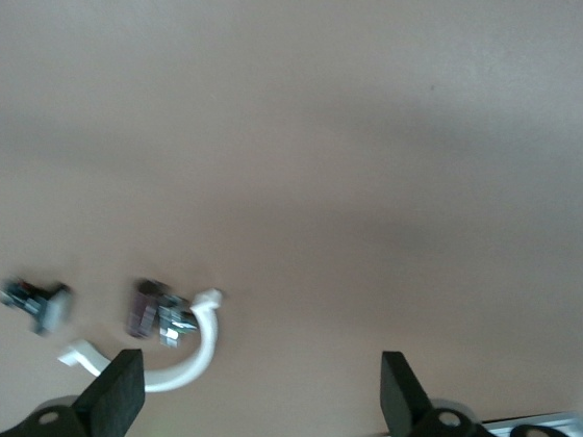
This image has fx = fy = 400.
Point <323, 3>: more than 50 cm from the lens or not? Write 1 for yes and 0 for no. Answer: 0
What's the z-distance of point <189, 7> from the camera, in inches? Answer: 13.4 in
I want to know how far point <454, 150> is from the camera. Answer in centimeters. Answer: 40.3 cm
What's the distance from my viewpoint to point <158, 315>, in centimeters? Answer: 44.3 cm
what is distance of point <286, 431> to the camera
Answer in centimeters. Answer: 54.9 cm
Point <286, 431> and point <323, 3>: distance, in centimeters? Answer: 52.0 cm
